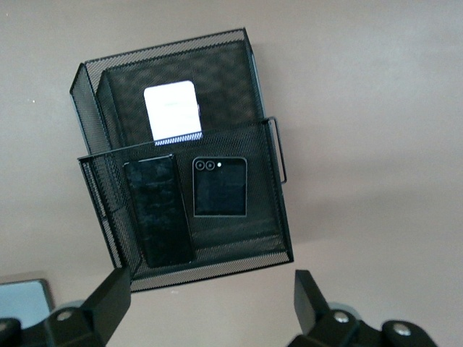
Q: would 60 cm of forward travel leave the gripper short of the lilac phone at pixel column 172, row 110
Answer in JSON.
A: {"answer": false}
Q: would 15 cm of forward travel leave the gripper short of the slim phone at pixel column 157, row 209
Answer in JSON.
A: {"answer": true}
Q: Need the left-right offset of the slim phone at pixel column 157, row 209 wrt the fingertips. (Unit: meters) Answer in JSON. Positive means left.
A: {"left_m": 0.090}
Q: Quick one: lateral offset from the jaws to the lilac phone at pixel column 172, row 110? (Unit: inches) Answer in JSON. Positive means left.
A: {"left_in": 2.9}
